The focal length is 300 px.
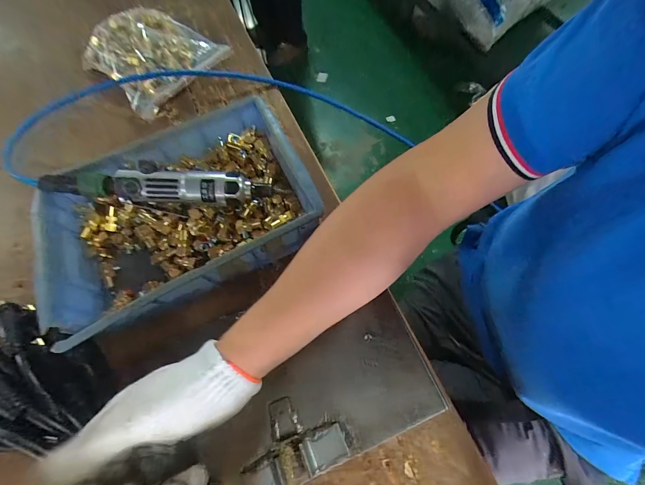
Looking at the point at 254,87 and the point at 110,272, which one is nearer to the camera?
the point at 110,272

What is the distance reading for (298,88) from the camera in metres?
0.525

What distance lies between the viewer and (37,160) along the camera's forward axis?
1.595ft

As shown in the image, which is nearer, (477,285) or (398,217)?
(398,217)

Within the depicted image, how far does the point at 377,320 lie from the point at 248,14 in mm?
2317

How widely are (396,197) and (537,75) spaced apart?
0.128 m

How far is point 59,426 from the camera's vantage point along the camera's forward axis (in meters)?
0.264

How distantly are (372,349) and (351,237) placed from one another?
13.5 centimetres

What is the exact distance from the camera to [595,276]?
0.224 m

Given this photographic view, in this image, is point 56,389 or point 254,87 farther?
point 254,87

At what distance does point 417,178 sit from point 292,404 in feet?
0.819

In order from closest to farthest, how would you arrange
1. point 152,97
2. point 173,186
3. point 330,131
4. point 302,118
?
point 173,186 < point 152,97 < point 302,118 < point 330,131

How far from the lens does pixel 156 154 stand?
383 millimetres

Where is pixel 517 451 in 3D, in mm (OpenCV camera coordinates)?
(240, 257, 368)

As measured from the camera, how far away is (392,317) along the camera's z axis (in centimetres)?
32.9

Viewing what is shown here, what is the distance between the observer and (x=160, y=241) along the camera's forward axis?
15.16 inches

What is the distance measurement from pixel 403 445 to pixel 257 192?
31.4cm

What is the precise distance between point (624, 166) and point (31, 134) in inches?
29.24

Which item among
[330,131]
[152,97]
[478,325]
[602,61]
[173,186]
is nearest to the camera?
[602,61]

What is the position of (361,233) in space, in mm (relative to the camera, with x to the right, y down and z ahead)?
(35, -8, 266)

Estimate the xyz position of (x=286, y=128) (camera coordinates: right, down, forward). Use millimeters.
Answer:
(-58, -181, 475)

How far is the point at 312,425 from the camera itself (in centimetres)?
29.4

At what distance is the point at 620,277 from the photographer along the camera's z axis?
8.06 inches
